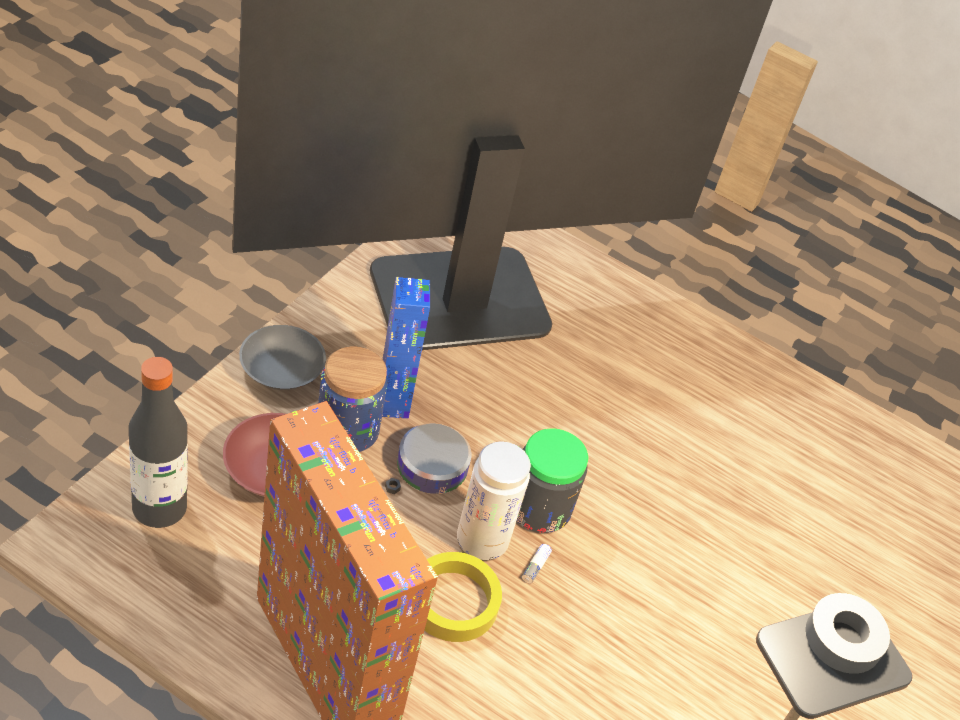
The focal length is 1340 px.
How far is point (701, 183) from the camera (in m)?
1.750
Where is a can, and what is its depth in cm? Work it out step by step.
Position in the image: (434, 458)
Opposite edges: (425, 492), (442, 424)
Span in pixels = √((442 - 425)² + (492 - 424)²) = 70 px
Actual span ≈ 8.7 cm
Distance = focal length · actual span / span in pixels = 1340 · 8.7 / 70 = 166.5 cm
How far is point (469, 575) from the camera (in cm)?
149.4
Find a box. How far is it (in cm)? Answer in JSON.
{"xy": [405, 343], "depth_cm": 153.7}
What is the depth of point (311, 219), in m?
1.604
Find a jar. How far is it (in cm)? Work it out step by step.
Position in the image: (552, 479)
Opposite edges: (548, 532), (557, 429)
Span in pixels = √((557 - 548)² + (532 - 429)²) = 103 px
Actual span ≈ 12.2 cm
Distance = focal length · actual span / span in pixels = 1340 · 12.2 / 103 = 158.7 cm
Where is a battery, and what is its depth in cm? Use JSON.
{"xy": [536, 563], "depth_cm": 150.7}
